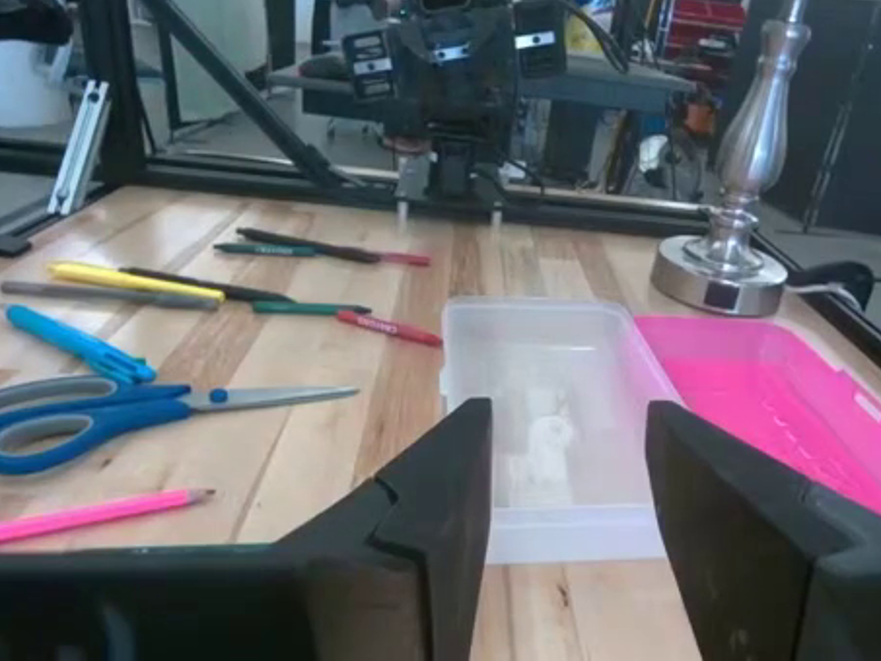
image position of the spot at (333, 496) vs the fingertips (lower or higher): Lower
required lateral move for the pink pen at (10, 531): Left
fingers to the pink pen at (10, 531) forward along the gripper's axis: 119 mm
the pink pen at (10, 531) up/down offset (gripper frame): Down 122 mm
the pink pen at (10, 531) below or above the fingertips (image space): Below
